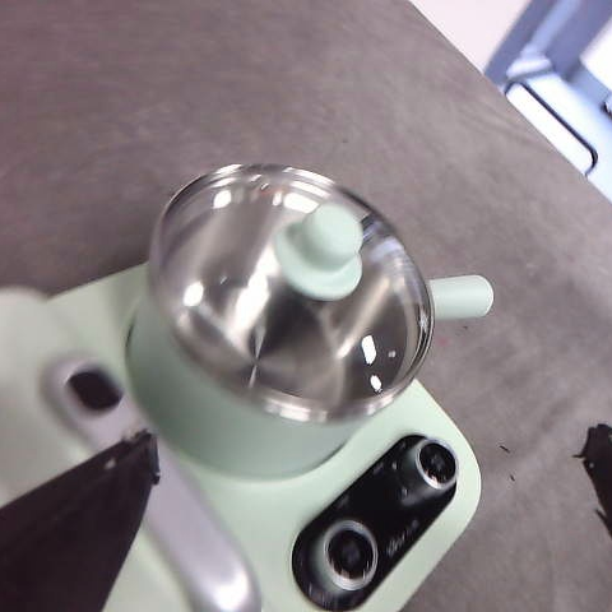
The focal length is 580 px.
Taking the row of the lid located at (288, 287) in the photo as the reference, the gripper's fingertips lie below it.
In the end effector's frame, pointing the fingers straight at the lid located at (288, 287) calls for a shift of 1.7 inches to the left and 0.9 inches down.
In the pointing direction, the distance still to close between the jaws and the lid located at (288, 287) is 6.9 inches.
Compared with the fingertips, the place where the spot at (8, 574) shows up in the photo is lower.
